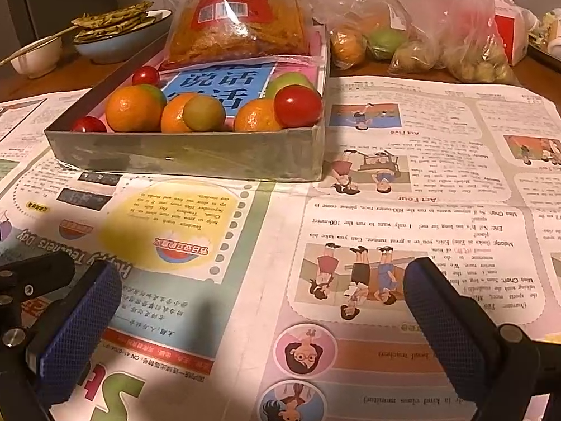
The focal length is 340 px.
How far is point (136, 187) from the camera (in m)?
0.238
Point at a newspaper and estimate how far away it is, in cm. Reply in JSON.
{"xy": [263, 353], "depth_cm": 13.5}
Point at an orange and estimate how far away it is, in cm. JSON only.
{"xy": [133, 110], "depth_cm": 22.0}
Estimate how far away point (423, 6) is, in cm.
30.7
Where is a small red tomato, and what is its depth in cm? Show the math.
Pixel: (297, 105)
Opposite edges: (273, 107), (321, 104)
Apparent size = √((321 - 273)² + (107 - 104)²) = 48 px
Physical size ≈ 2.8 cm
Depth = focal length · physical size / apparent size = 340 · 2.8 / 48 = 19.8 cm
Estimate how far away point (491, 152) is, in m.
0.228
